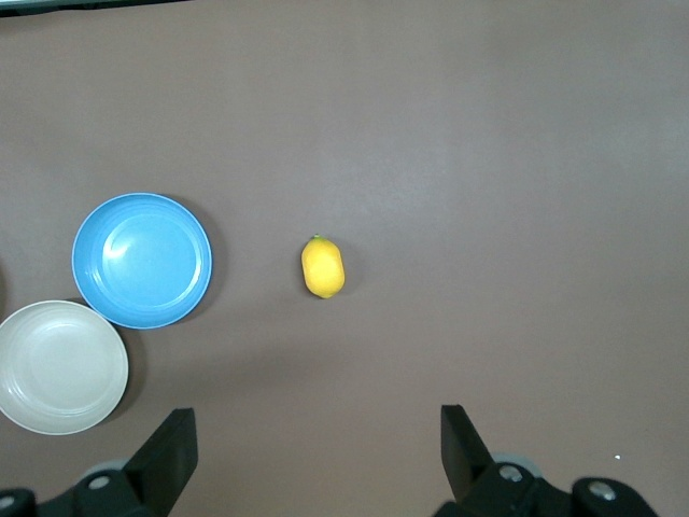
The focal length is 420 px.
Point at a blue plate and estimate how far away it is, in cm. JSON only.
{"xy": [143, 260], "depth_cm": 61.5}
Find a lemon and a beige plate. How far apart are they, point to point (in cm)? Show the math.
Lemon: at (322, 268), depth ≈ 58.5 cm
Beige plate: at (59, 366), depth ≈ 61.1 cm
Offset across the image ≈ 41.7 cm
Depth offset = 61.1 - 58.5 = 2.6 cm
Total distance = sqrt(offset across the image^2 + depth offset^2) = sqrt(41.7^2 + 2.6^2) = 41.8 cm
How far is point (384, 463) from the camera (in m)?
0.662
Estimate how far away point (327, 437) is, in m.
0.655
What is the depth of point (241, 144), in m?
0.623
